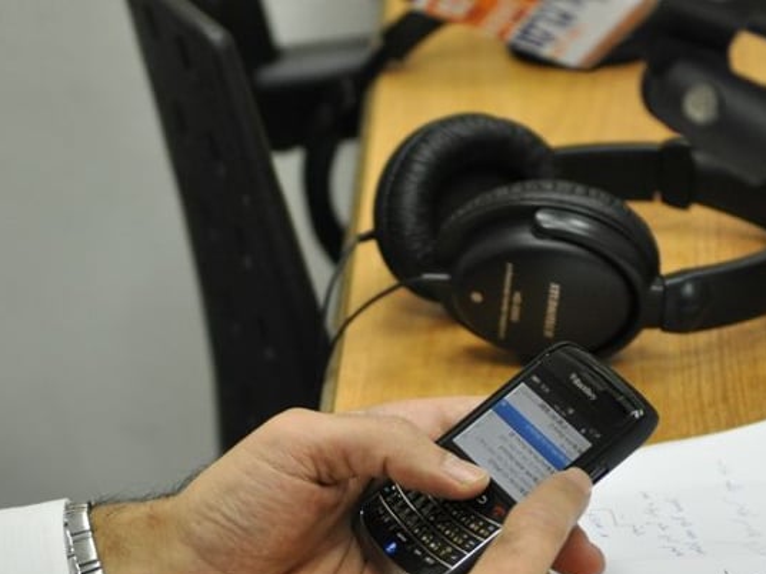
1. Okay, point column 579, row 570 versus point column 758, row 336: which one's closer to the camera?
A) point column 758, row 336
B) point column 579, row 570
B
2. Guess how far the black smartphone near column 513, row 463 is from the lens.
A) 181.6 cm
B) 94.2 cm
B
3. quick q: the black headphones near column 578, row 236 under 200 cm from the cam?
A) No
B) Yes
B
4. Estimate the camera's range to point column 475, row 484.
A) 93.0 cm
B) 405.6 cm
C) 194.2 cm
A
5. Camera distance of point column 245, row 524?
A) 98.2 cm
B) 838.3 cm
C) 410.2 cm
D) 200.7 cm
A
